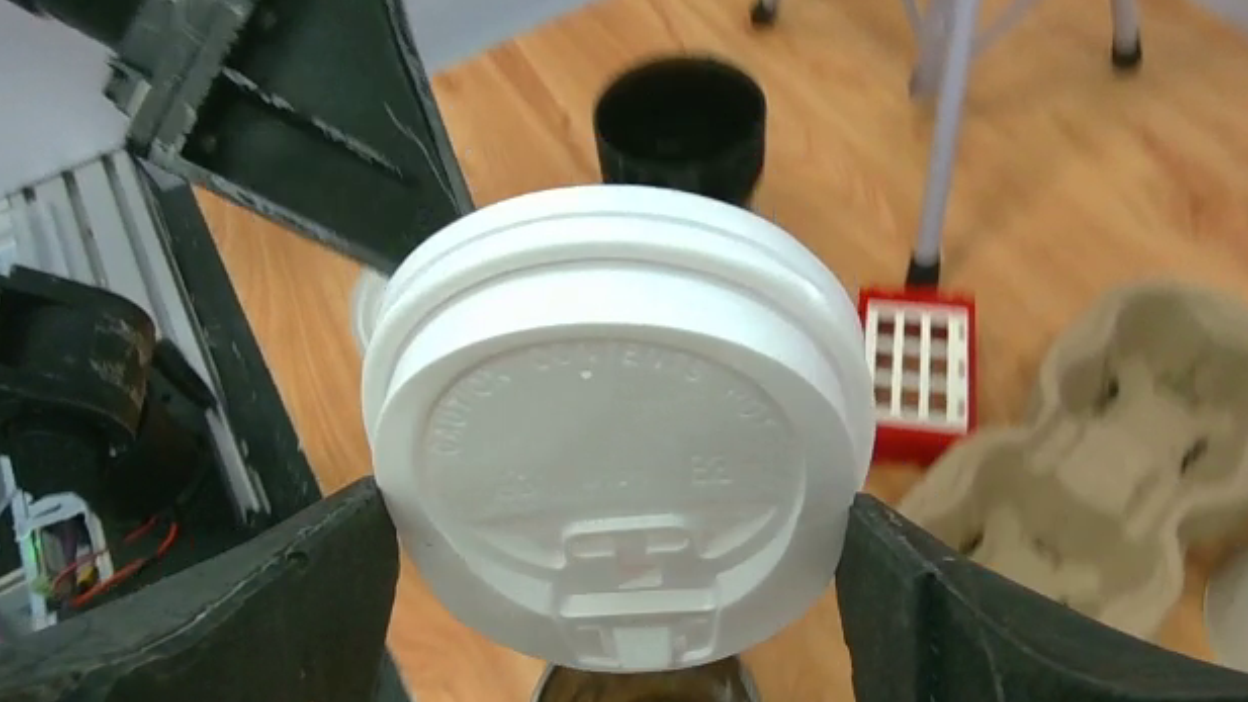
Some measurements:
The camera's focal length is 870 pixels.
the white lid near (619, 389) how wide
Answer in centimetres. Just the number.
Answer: 7.4
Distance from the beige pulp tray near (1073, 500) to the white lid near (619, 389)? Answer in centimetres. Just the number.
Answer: 32.0
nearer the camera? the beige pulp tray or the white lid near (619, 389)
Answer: white lid
